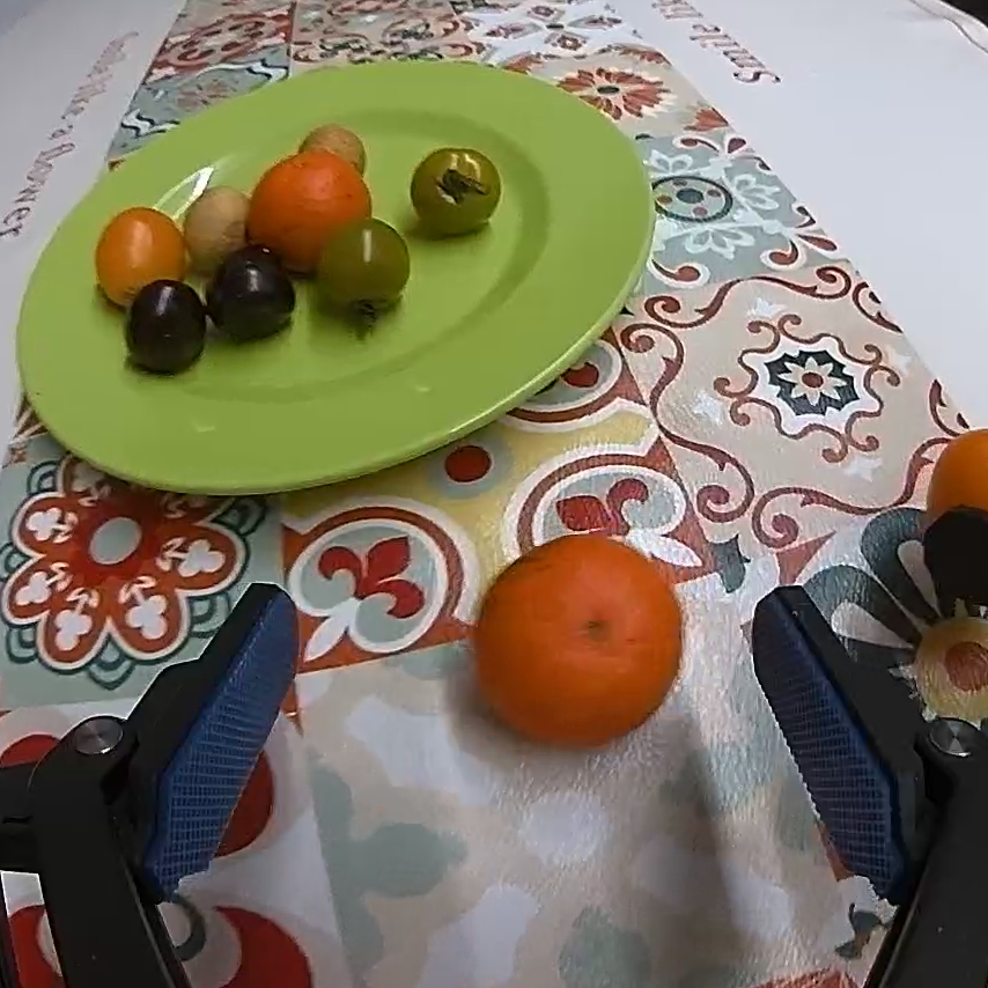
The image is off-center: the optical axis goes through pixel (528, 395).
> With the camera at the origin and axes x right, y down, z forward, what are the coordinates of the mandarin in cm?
(1.0, 3.9, 12.2)
